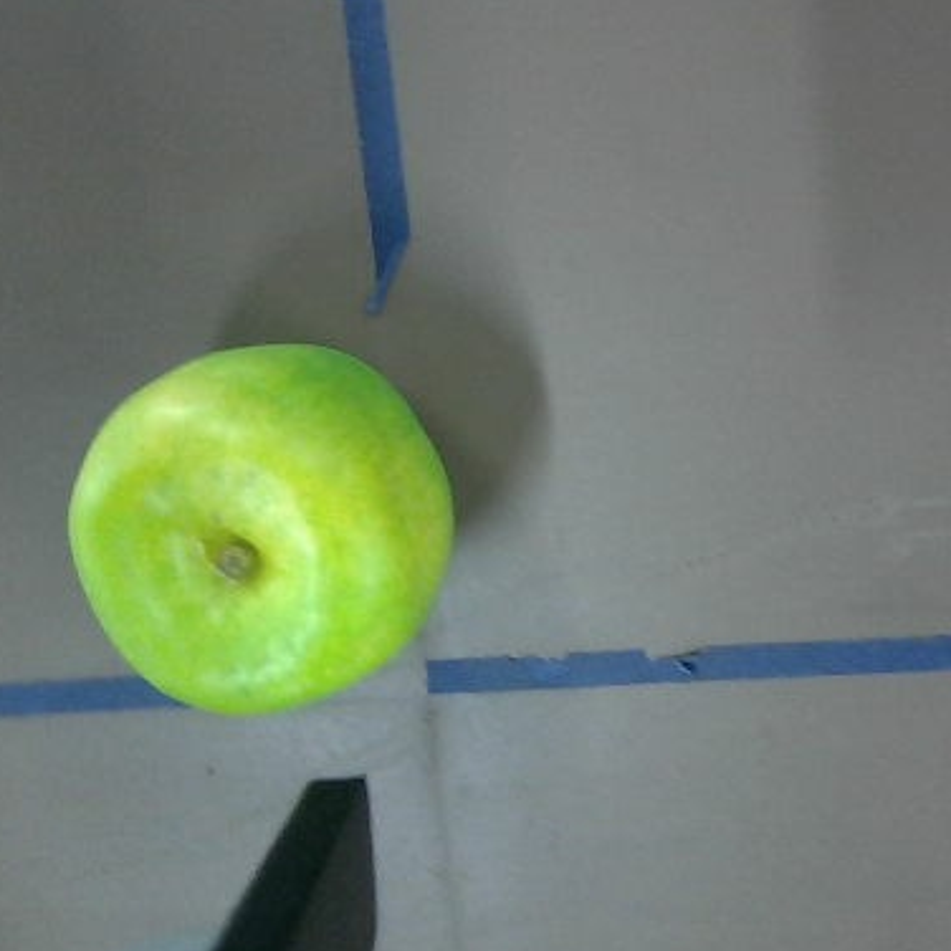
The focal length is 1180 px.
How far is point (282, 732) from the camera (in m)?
0.322
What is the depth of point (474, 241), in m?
0.291
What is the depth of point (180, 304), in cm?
29.9
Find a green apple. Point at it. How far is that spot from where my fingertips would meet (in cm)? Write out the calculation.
Where the fingertips would meet: pixel (721, 797), depth ~ 16.0 cm
Green apple: pixel (261, 519), depth ~ 24.2 cm
Forward = object depth - fingertip depth = 24.2 - 16.0 = 8.2 cm
Right of the fingertips ~ -8.9 cm
Down from the fingertips ~ -2.8 cm
Total distance = sqrt(forward**2 + right**2 + down**2) = sqrt(8.2**2 + (-8.9)**2 + (-2.8)**2) = 12.4 cm
